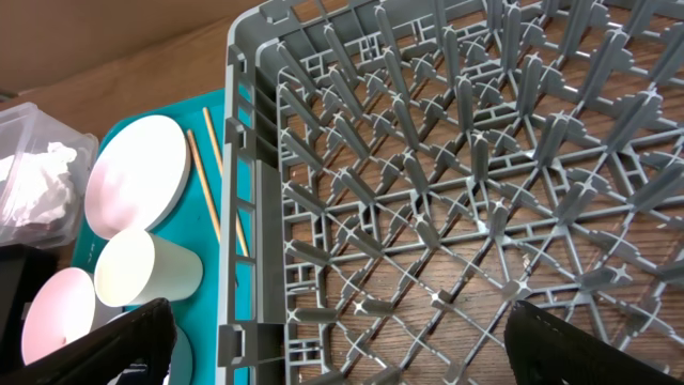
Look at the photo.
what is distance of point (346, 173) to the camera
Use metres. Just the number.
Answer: 0.280
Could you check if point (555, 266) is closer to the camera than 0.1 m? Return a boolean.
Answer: false
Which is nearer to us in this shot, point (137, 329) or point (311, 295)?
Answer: point (137, 329)
